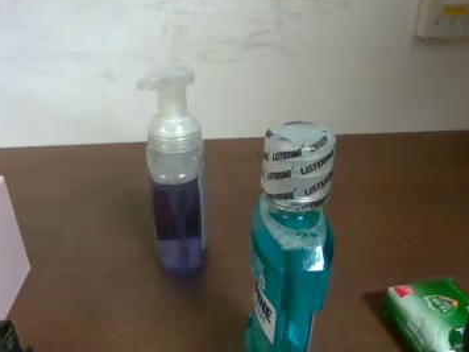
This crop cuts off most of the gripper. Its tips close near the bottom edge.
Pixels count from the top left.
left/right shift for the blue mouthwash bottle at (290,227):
right: 1 in
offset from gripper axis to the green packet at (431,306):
right: 6 in, down: 5 in
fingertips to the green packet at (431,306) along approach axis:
6 in
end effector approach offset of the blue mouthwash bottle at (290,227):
4 in
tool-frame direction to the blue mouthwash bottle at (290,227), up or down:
down
